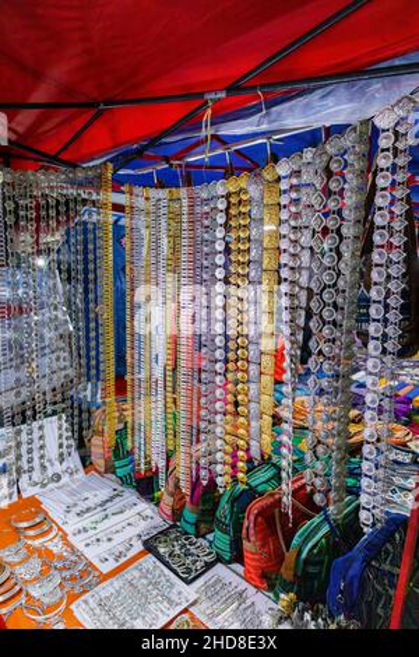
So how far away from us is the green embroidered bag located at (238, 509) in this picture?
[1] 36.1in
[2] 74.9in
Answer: 1
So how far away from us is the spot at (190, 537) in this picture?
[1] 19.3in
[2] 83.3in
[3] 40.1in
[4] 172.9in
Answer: 3
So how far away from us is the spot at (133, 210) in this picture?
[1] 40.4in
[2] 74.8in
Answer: 1
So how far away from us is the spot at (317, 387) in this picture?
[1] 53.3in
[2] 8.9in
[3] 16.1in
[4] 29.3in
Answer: 4
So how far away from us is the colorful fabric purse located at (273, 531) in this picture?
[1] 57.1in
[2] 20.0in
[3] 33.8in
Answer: 3
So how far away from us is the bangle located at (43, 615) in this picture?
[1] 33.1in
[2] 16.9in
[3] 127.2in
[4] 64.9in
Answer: 1
